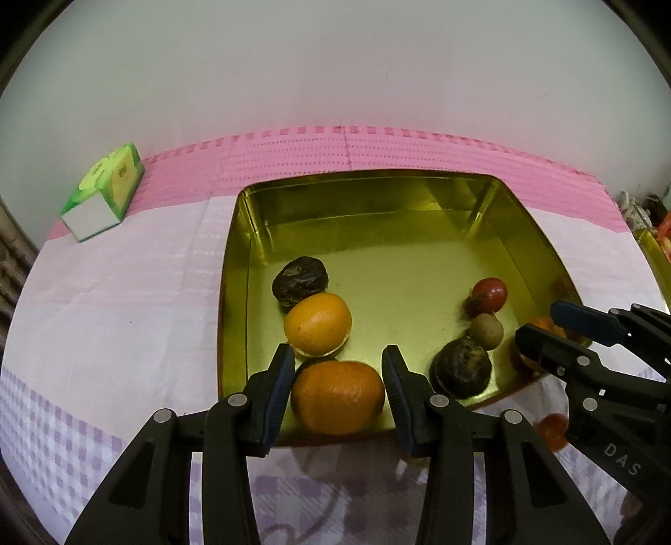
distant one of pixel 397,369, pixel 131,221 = pixel 131,221
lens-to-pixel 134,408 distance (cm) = 13.2
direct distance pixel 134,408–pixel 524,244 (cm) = 34.5
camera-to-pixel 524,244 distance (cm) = 18.5
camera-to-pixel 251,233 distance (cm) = 20.4
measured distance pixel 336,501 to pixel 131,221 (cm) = 35.0
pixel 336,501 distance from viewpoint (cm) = 11.2
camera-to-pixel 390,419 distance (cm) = 14.0
